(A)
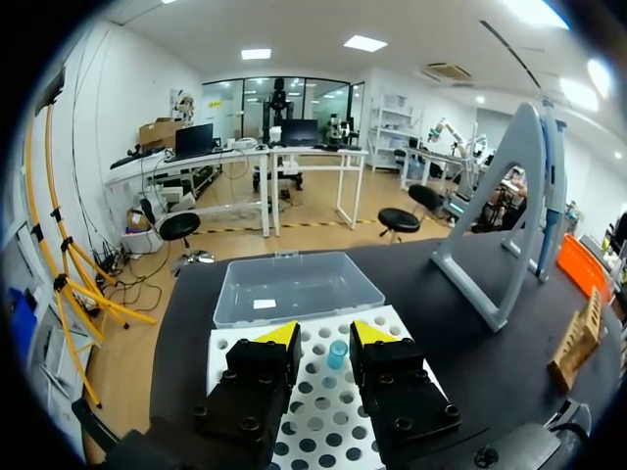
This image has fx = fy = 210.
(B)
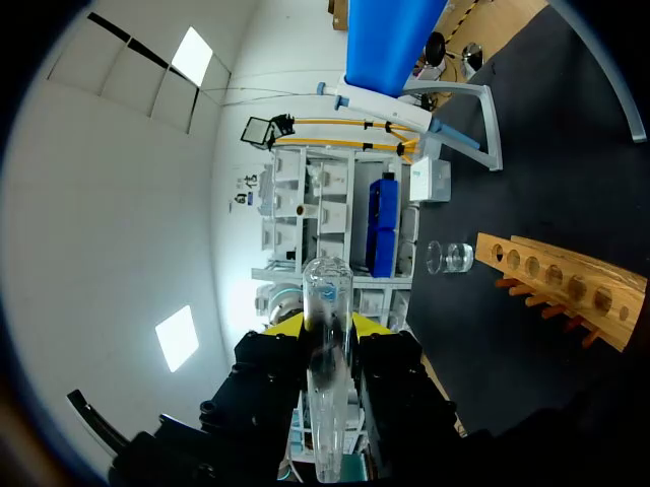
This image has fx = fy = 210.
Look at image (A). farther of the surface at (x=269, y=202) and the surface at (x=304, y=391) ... The surface at (x=269, y=202)
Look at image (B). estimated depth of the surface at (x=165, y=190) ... 5.1 feet
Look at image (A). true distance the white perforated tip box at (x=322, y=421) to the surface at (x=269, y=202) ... 7.6 feet
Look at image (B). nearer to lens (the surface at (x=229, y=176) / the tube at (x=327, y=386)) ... The tube at (x=327, y=386)
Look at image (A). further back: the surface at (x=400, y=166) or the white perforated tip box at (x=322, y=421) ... The surface at (x=400, y=166)
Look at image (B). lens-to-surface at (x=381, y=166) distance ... 7.4 feet
